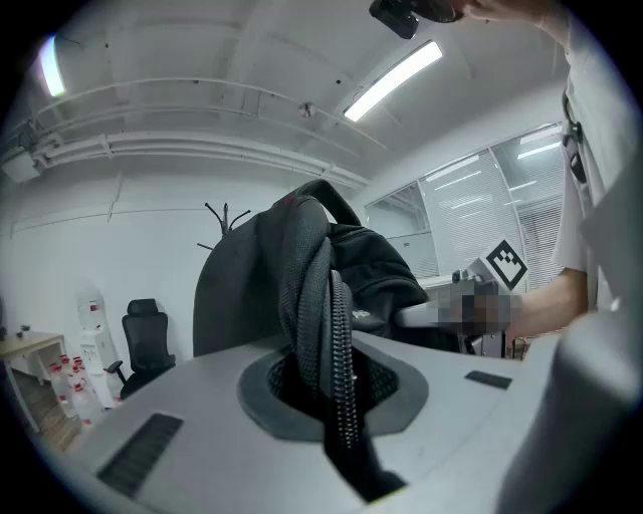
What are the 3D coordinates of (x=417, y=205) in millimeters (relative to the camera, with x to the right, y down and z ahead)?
(1407, -749, 2014)

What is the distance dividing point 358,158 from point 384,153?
59.6cm

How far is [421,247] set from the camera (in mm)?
2113

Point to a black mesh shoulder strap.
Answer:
(316,301)

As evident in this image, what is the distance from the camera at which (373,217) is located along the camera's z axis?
2709 mm

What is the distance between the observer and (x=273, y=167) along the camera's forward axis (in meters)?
2.161

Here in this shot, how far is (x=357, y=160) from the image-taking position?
2769 mm

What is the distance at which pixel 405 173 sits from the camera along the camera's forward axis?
2.048 meters

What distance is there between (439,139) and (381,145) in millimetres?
881

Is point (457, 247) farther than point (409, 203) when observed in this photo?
No

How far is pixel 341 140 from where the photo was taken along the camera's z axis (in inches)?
95.95

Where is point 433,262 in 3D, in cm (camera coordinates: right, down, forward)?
(161.9, 11.3, 195.8)

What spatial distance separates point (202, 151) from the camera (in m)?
1.245

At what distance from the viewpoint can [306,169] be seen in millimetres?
1982

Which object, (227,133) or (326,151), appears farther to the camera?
(326,151)

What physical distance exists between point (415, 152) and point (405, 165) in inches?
10.32

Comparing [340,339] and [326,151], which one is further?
[326,151]

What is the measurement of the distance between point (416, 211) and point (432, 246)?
58.6cm
